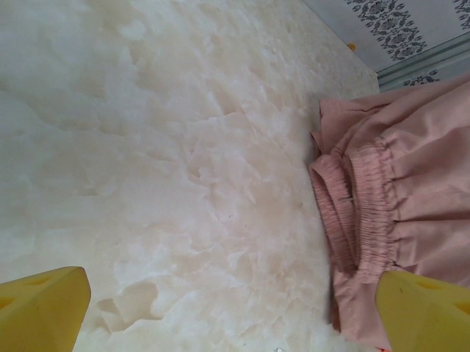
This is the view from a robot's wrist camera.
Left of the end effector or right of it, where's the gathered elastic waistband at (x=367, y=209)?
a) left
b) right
b) right

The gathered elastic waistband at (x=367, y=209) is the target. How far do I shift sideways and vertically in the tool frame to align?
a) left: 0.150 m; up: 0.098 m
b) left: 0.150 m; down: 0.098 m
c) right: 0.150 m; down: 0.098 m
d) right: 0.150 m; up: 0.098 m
c) right: 0.150 m; down: 0.098 m

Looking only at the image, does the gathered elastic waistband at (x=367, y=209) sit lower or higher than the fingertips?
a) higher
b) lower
a) higher

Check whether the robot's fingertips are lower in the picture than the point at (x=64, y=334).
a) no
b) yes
a) no

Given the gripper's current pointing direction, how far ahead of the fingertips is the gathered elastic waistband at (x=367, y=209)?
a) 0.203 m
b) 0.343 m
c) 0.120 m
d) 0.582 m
a) 0.203 m

